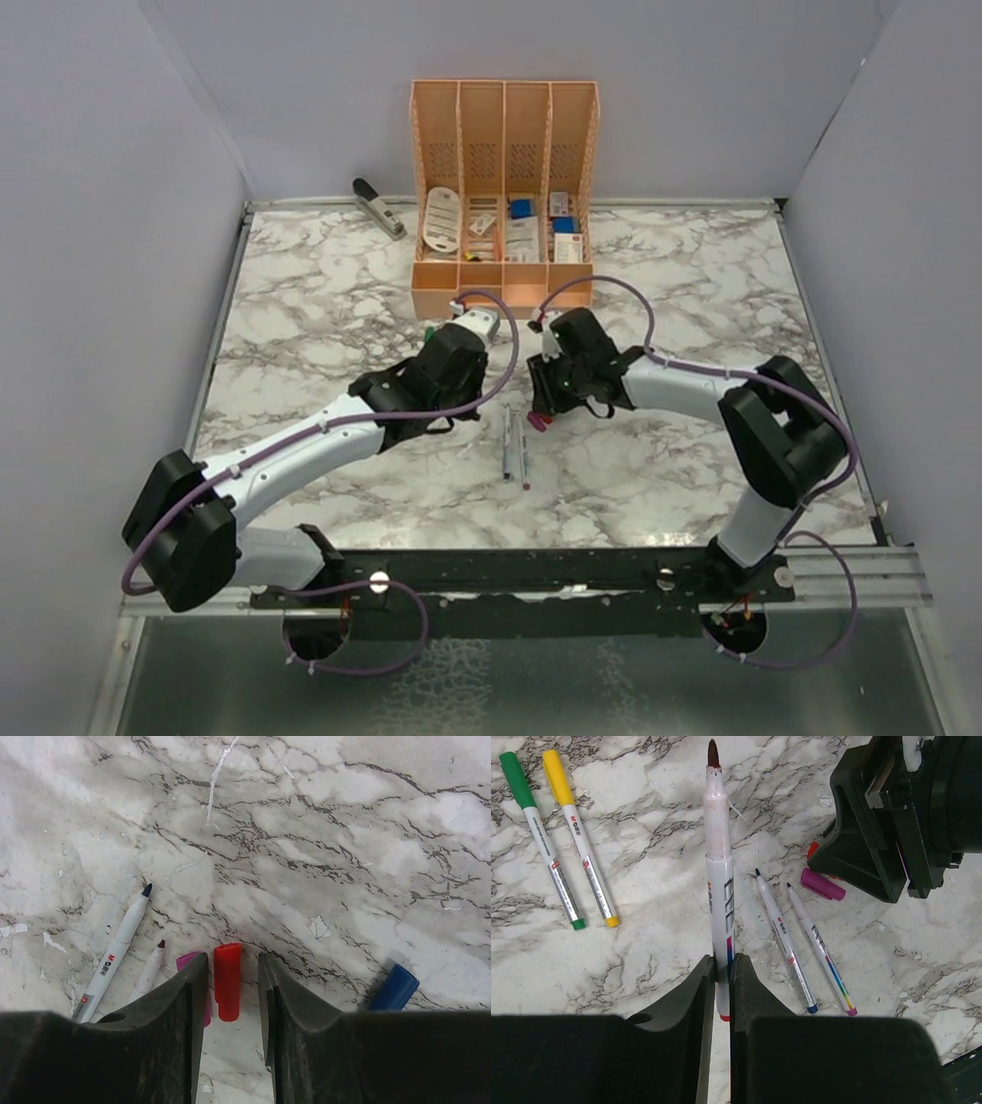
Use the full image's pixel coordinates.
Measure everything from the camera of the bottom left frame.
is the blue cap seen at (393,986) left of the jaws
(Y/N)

N

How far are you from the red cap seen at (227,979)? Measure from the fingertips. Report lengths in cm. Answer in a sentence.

The straight-line distance between the gripper tips and the red cap seen at (227,979) is 1.2 cm.

